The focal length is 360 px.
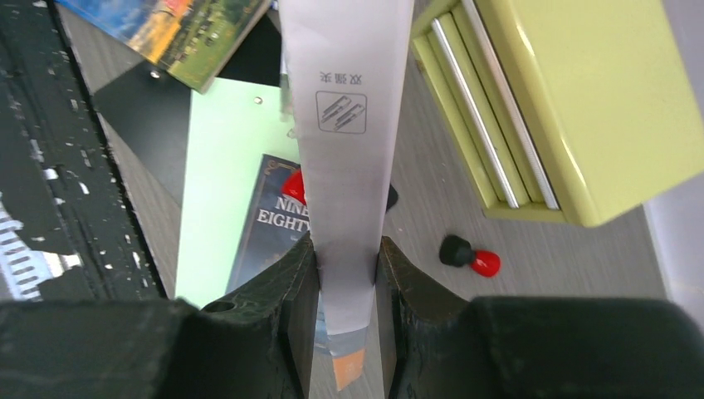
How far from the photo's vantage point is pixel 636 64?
0.327 m

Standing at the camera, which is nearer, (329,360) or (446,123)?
(329,360)

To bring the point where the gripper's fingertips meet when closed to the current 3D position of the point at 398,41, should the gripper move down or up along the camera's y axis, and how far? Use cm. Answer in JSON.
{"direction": "up", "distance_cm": 4.8}

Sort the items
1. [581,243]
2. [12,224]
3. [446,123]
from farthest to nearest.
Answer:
[581,243] > [446,123] > [12,224]

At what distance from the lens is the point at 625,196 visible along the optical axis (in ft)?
1.101

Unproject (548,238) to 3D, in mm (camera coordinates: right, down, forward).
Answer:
(293, 58, 538)

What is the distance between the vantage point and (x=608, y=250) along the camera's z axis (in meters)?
0.568

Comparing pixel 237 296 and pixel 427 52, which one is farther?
pixel 427 52

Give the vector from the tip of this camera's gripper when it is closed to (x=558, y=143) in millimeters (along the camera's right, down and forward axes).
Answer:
(193, -70, 182)

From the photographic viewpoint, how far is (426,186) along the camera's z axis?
0.487 m

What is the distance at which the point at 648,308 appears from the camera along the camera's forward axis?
34 mm

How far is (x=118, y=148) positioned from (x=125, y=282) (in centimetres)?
14.9

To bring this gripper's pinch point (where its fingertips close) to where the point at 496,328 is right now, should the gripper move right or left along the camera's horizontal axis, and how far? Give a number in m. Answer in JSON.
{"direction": "right", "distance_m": 0.016}

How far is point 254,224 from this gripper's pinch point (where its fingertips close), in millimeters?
286

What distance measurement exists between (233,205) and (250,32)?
206 mm

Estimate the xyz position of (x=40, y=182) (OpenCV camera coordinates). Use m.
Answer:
(-0.331, -0.019, 0.374)

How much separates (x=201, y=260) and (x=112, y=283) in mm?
95

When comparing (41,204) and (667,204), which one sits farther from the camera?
(667,204)

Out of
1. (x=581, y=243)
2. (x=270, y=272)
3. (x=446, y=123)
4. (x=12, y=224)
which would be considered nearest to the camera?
(x=270, y=272)

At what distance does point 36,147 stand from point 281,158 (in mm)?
254

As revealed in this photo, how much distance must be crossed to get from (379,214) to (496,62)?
0.315m

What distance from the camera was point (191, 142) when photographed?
1.335 ft

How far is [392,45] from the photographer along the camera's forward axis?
0.228 ft

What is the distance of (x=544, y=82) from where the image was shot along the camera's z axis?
1.053 feet

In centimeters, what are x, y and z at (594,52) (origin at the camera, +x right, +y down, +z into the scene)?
(21.8, -13.4, 32.2)

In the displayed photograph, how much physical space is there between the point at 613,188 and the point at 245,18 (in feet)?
1.379

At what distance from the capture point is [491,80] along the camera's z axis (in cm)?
39.1
